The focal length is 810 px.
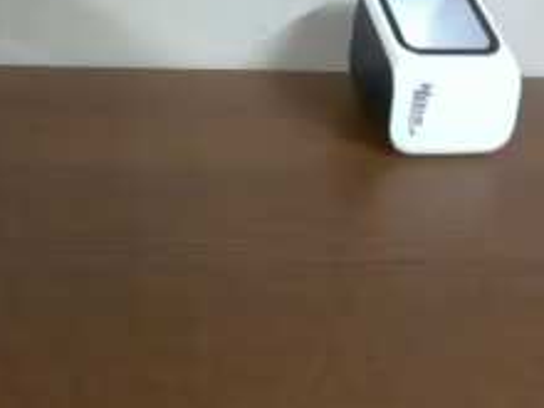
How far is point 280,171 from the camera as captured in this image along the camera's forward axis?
1.659 ft

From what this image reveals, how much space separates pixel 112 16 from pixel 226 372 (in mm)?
343

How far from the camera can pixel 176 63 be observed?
0.63 m

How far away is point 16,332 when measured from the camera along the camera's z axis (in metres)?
0.35

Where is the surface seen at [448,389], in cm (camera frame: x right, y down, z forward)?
(7.6, 8.0, 35.9)

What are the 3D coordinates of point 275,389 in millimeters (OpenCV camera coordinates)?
(1, 78, 345)

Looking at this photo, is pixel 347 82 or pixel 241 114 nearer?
pixel 241 114

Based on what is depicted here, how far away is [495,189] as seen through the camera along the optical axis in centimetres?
51.8

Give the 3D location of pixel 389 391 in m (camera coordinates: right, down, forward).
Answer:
(0.049, 0.080, 0.353)

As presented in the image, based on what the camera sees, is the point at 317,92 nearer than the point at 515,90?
No

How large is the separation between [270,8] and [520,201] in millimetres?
240

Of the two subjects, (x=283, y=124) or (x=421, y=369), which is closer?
(x=421, y=369)

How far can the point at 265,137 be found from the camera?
543 mm

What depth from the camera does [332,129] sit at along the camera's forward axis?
0.57 m

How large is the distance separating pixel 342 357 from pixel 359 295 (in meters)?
0.05

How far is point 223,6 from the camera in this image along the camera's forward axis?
609mm

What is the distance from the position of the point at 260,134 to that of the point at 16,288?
0.22 meters

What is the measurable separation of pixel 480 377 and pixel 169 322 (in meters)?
0.14

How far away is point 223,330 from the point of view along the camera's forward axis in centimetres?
37.3

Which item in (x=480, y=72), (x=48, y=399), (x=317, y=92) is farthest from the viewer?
(x=317, y=92)

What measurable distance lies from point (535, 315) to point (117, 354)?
0.681ft

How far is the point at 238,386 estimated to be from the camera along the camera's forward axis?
13.53 inches

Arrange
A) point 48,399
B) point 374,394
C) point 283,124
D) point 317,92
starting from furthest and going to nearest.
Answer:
point 317,92, point 283,124, point 374,394, point 48,399
